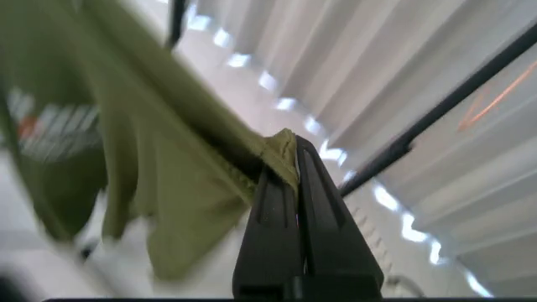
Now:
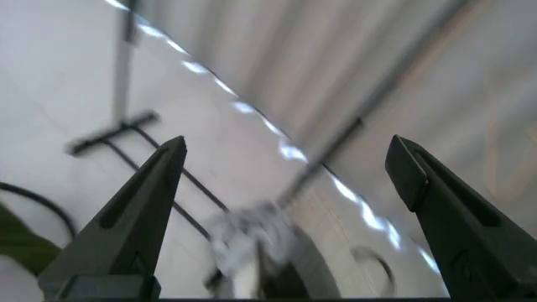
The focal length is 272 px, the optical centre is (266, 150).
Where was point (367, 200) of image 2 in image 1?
[412, 210]
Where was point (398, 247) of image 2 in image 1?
[440, 265]
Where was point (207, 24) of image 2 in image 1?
[253, 19]
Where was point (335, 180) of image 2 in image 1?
[376, 187]
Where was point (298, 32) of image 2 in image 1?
[347, 29]
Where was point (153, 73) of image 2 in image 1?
[199, 67]
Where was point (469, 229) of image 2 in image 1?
on the gripper
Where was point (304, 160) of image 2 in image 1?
[345, 163]
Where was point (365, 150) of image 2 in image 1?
[412, 159]
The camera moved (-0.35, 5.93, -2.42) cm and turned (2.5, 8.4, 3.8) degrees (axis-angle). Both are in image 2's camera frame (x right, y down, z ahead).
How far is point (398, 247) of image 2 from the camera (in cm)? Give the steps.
Match in image 1: (440, 265)
Lens distortion: small
Corrected for the turn = (440, 265) rotated by (-2.5, -8.4, -3.8) degrees = (398, 260)
Shift in y = 260 - 247 = 13 px
Pixels from centre = 260 - 150 = 110 px
Depth = (focal length × move down - pixels from centre × move ahead) / shift = (272 × 5.93 - 110 × (-2.42)) / 13 = (1612.96 - (-266.2)) / 13 = 1879.16 / 13 = 144.6 cm
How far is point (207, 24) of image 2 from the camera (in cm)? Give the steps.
Match in image 1: (253, 19)
Lens distortion: small
Corrected for the turn = (253, 19) rotated by (-2.5, -8.4, -3.8) degrees = (205, 33)
Shift in y = 33 - 24 = 9 px, too small to triangulate
Estimated depth ≈ 154.9 cm
